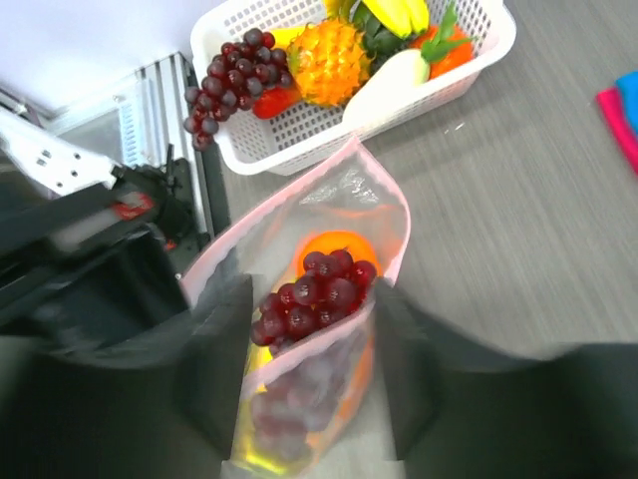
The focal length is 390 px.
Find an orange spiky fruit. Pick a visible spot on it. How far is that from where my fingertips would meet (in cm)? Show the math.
Where the fingertips would meet: pixel (313, 286), depth ≈ 14.9 cm
Orange spiky fruit: pixel (329, 59), depth ≈ 46.3 cm
Ahead = object depth - fingertip depth = 46.3 - 14.9 = 31.4 cm
Right of the fingertips ≈ 1.3 cm
Down from the fingertips ≈ -23.2 cm
Total distance = sqrt(ahead^2 + right^2 + down^2) = sqrt(31.4^2 + 1.3^2 + (-23.2)^2) = 39.1 cm
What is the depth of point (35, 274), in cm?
13.1
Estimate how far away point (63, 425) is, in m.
0.043
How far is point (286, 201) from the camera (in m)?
0.229
